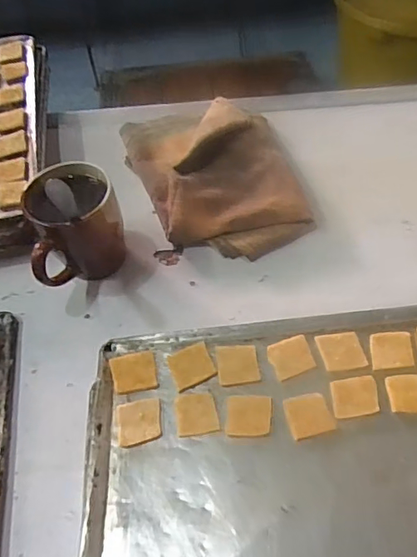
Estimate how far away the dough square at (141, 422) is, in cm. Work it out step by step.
Opposite edges: (138, 400), (138, 445)
True size ≈ 3.4 cm
Size in the image = 445 − 400 = 45 px
Focal length ≈ 500 px
Distance from the camera = focal length × true size ÷ size in the image = 500 × 3.4 ÷ 45 = 37.8 cm
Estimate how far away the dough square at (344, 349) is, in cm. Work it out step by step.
Opposite edges: (314, 338), (368, 364)
True size ≈ 4.9 cm
Size in the image = √((368 − 314)² + (364 − 338)²) = 60 px
Distance from the camera = focal length × true size ÷ size in the image = 500 × 4.9 ÷ 60 = 40.8 cm
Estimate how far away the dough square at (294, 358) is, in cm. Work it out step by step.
Opposite edges: (269, 362), (309, 346)
True size ≈ 3.5 cm
Size in the image = √((309 − 269)² + (362 − 346)²) = 43 px
Distance from the camera = focal length × true size ÷ size in the image = 500 × 3.5 ÷ 43 = 40.7 cm
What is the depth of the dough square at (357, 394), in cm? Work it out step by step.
Opposite edges: (331, 401), (377, 393)
True size ≈ 3.6 cm
Size in the image = √((377 − 331)² + (401 − 393)²) = 47 px
Distance from the camera = focal length × true size ÷ size in the image = 500 × 3.6 ÷ 47 = 38.3 cm
